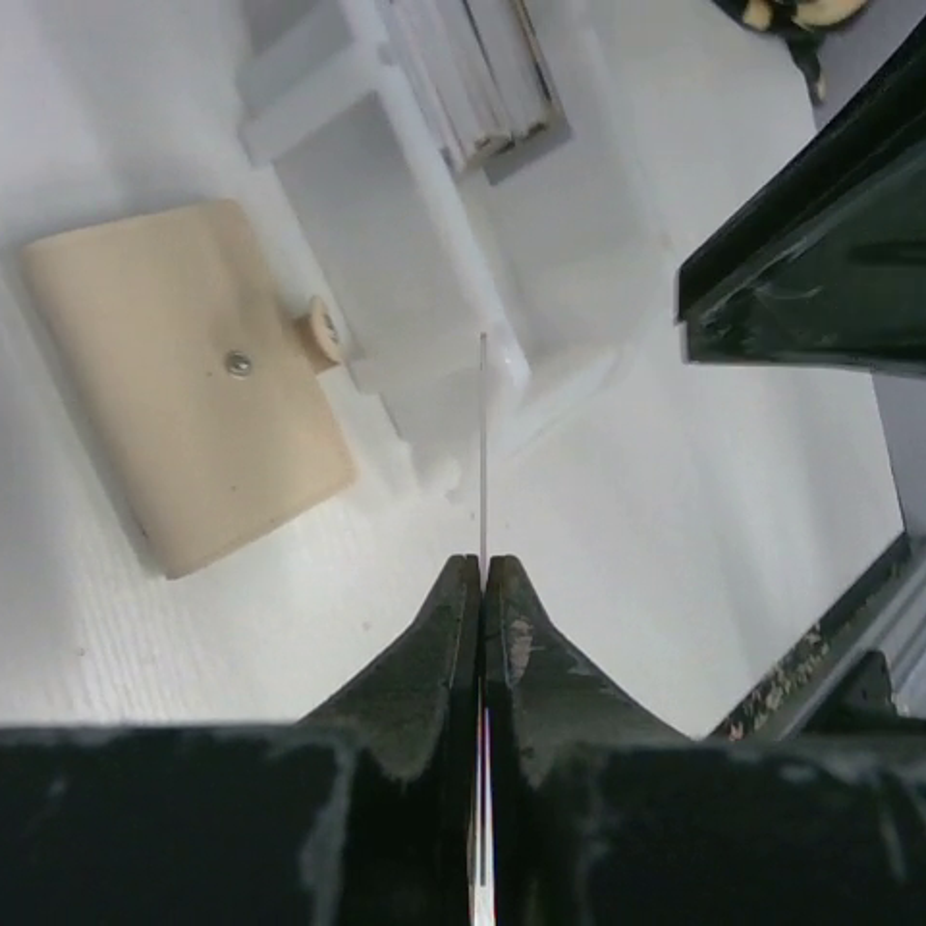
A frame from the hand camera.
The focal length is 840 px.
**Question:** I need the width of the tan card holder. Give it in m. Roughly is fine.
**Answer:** 0.08 metres

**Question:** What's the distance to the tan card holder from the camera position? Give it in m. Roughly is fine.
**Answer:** 0.25 metres

